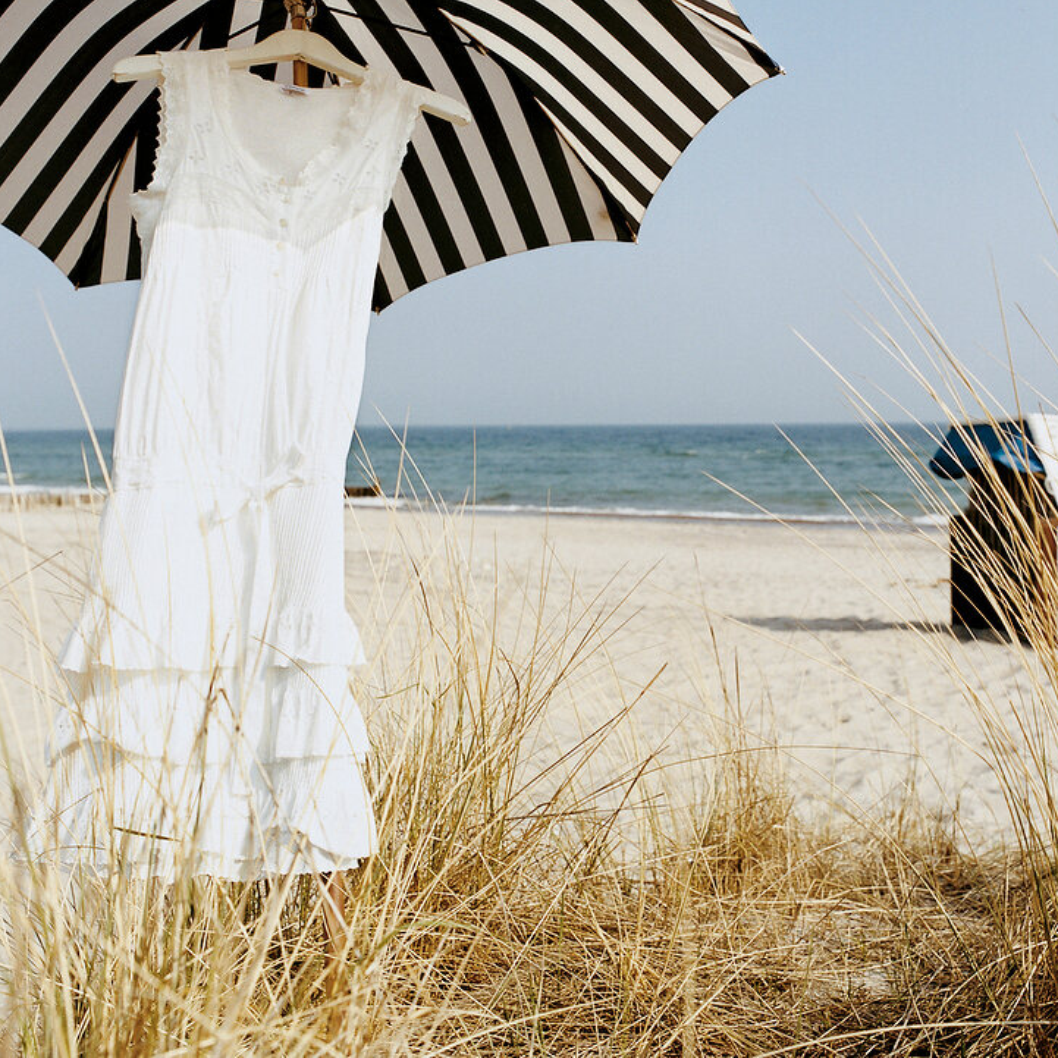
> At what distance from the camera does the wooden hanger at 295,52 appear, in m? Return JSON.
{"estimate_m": 1.48}
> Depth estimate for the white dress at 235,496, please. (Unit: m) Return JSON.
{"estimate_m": 1.39}
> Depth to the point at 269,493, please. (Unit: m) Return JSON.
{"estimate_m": 1.40}
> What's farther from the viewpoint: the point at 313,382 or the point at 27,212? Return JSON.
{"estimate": "point at 27,212"}
